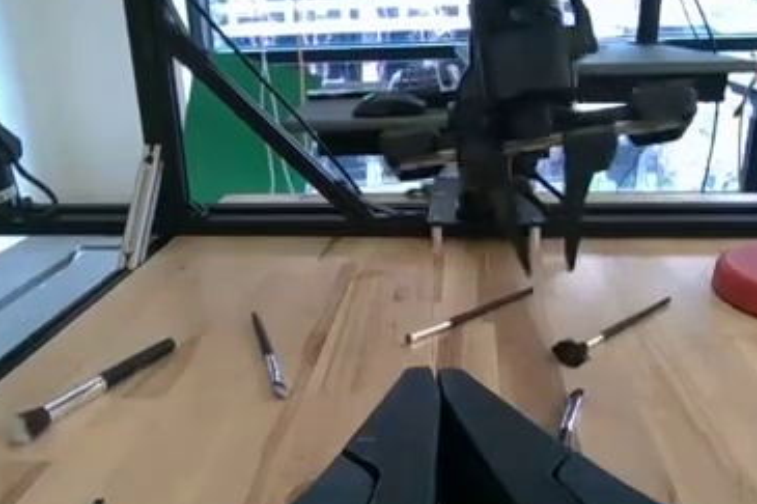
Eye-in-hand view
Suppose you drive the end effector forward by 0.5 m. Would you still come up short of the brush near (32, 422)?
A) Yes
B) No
B)

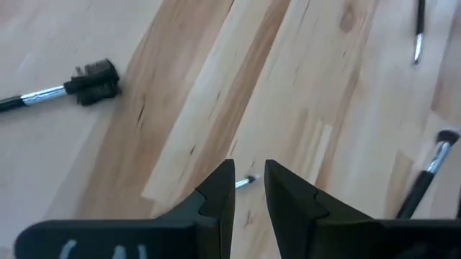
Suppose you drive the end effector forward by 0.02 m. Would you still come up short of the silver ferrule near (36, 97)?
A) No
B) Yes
B)

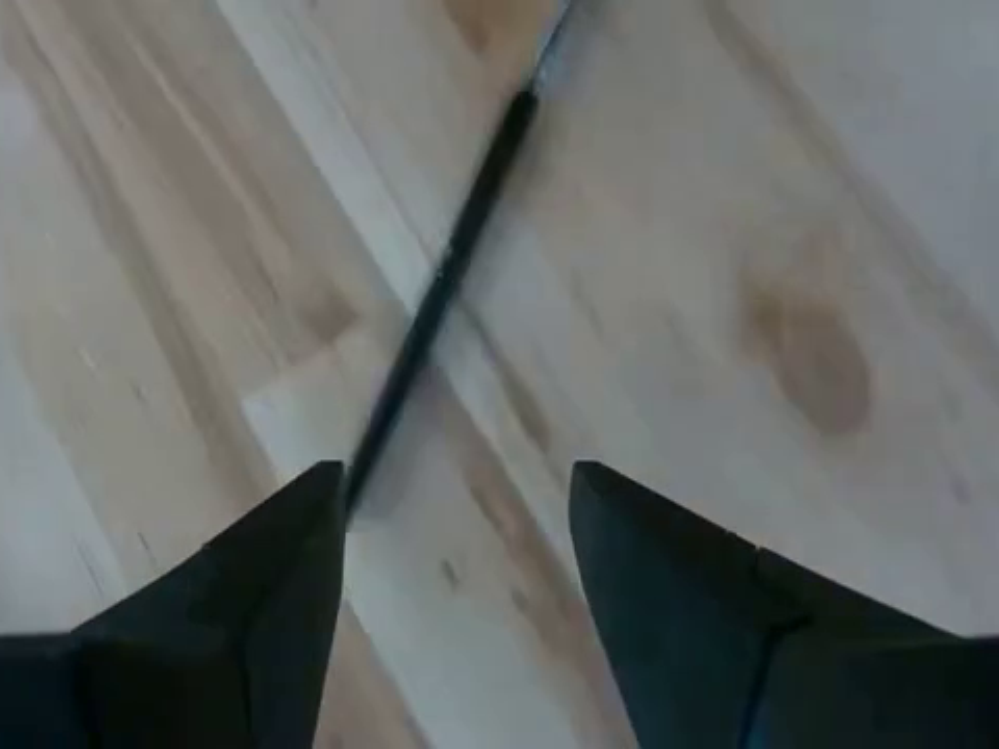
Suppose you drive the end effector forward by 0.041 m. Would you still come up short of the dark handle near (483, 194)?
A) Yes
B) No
A)

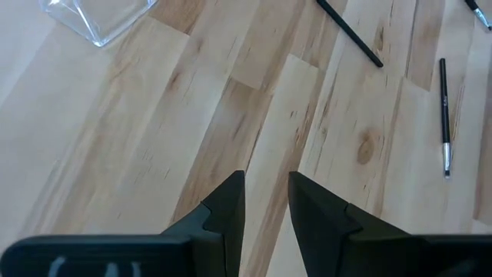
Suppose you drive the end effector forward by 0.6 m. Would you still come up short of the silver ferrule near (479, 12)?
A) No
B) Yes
A)

